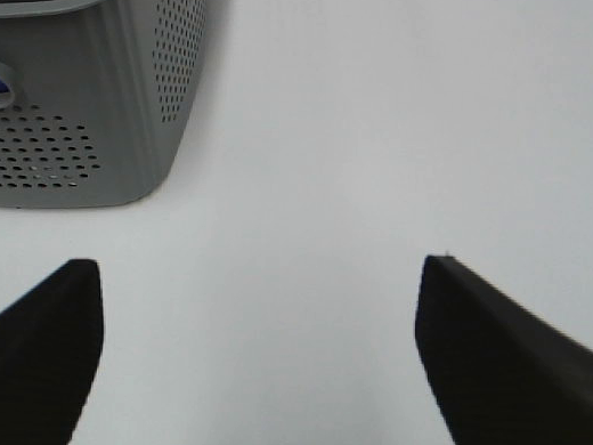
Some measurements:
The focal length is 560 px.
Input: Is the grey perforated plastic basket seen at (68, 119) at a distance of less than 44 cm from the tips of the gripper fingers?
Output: Yes.
